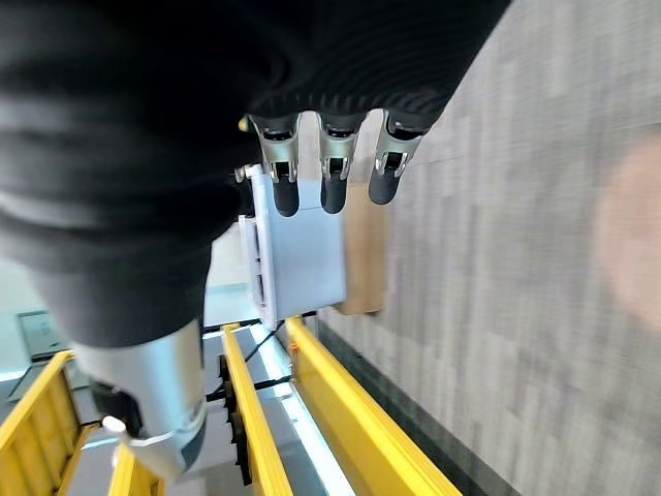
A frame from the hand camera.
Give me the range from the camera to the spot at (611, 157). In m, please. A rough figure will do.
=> 0.45
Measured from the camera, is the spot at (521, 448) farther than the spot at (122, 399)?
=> yes
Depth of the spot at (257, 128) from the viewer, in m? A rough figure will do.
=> 0.13
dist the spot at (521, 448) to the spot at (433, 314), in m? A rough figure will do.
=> 0.32
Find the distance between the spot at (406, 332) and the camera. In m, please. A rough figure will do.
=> 0.92
